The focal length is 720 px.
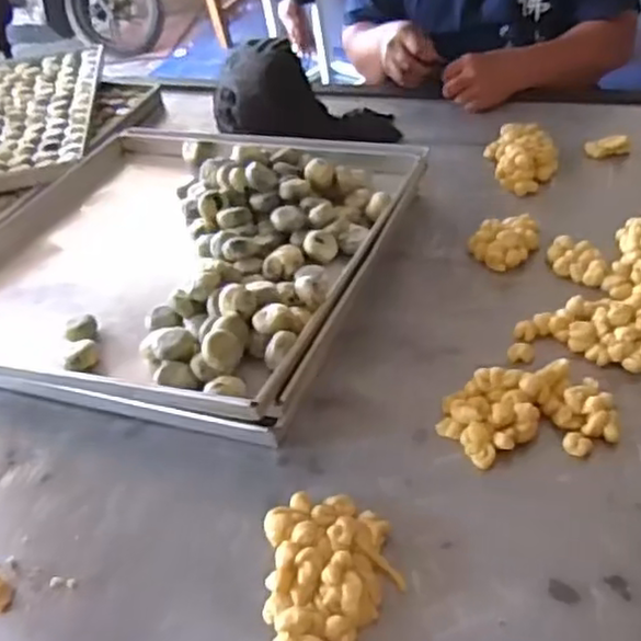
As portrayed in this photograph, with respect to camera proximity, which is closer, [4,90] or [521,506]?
[521,506]

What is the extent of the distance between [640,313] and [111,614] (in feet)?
1.955

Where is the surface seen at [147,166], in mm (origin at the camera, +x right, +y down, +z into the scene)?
(-270, -241, 1208)

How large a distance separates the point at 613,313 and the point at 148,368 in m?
0.496

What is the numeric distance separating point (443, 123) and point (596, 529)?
0.842 metres

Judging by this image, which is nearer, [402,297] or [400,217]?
[402,297]

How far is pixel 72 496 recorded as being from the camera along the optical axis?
0.725 metres

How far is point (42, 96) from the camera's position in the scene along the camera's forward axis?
141.4 centimetres

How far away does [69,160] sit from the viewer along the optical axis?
46.68 inches

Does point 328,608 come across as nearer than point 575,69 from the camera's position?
Yes

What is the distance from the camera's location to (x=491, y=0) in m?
1.332

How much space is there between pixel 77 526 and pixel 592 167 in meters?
0.841

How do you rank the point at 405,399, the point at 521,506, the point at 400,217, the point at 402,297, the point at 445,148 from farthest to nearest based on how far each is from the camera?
the point at 445,148, the point at 400,217, the point at 402,297, the point at 405,399, the point at 521,506

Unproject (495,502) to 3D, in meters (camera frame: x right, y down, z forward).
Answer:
(0.158, 0.164, 0.624)

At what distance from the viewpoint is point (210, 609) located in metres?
0.600

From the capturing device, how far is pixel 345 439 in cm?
72.1

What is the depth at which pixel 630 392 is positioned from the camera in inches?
27.66

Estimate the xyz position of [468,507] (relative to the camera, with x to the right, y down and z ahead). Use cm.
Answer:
(13.4, 16.9, 62.6)

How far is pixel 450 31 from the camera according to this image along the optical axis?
1.397m

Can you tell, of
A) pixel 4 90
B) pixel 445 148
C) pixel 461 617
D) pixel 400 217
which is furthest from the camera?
pixel 4 90

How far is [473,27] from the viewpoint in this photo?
1.373 metres

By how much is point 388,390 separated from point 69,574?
1.161 feet

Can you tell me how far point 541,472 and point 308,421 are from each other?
244mm
